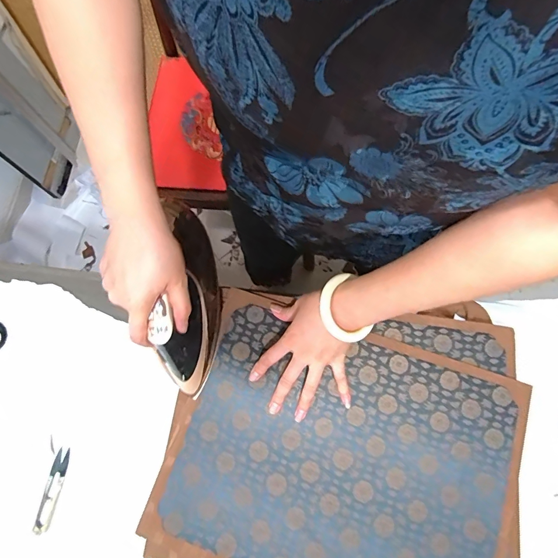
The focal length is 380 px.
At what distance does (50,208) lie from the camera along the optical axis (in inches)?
57.94

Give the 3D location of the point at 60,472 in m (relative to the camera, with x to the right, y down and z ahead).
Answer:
(-0.299, 0.266, 0.518)

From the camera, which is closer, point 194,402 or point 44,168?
point 194,402

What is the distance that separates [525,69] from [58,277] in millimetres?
639

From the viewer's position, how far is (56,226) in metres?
1.453

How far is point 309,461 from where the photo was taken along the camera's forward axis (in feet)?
1.561

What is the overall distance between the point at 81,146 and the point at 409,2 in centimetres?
173.9

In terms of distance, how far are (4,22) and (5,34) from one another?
3.7 cm

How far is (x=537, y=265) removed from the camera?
11.28 inches

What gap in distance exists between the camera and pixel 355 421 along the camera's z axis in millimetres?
487

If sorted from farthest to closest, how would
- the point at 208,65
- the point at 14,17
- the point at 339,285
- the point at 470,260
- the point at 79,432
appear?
the point at 14,17 → the point at 79,432 → the point at 339,285 → the point at 470,260 → the point at 208,65

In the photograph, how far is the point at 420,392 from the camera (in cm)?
49.8

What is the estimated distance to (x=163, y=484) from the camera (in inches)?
18.63

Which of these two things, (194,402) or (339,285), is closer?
(339,285)

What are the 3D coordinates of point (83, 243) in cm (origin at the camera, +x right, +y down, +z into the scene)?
(-74.0, -13.6, 142.8)

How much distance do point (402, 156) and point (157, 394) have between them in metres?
0.473

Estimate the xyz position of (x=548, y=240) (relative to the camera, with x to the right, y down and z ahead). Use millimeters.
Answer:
(197, -28, 275)

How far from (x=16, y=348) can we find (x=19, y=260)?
40.06 inches

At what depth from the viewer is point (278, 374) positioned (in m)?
0.504

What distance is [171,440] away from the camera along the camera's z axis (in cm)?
48.9

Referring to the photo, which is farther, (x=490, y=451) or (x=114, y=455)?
(x=114, y=455)

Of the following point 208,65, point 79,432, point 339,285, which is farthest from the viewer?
point 79,432

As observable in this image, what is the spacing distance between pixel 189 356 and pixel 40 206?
134.5cm
